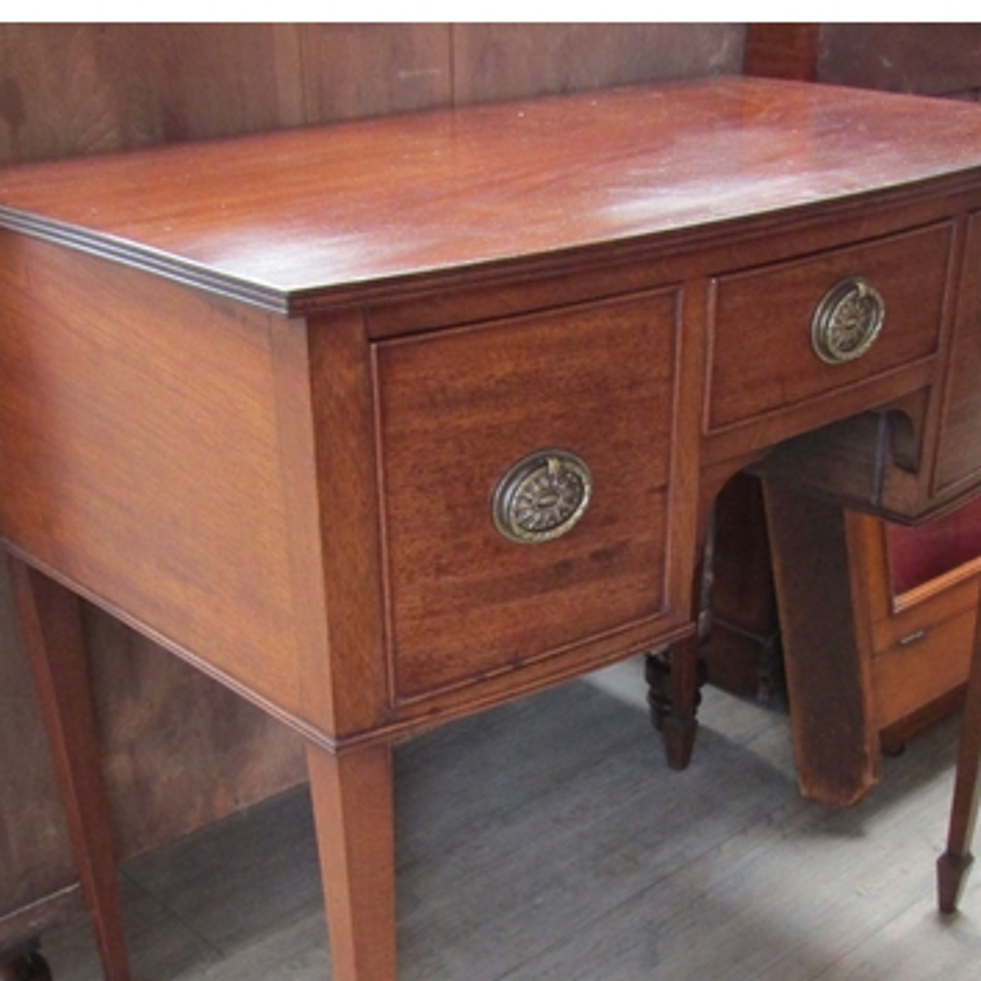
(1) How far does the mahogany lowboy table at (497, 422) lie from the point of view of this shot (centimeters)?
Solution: Its depth is about 162.7 centimeters.
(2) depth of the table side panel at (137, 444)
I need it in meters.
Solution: 1.725 meters from the camera.
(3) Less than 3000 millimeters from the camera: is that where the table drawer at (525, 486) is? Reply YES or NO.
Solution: YES.
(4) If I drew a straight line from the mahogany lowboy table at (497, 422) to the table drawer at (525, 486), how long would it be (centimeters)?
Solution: Close to 5.6 centimeters.
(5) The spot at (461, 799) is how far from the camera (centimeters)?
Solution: About 277.6 centimeters from the camera.
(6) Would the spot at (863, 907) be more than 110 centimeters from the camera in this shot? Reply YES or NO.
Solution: YES.
